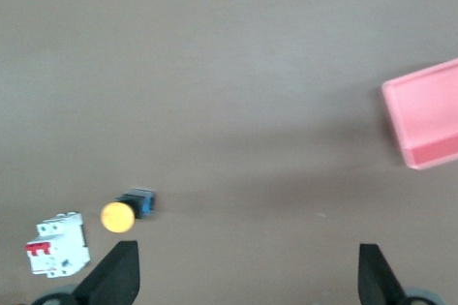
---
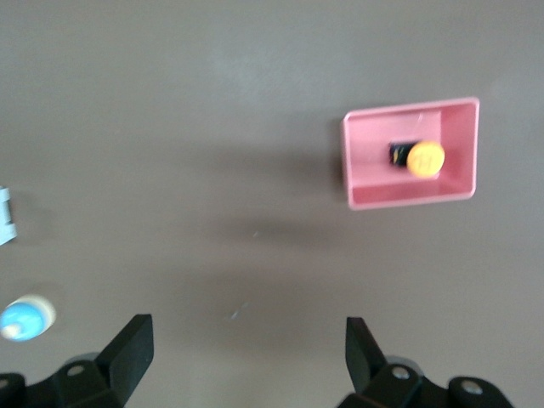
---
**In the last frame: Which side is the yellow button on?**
right

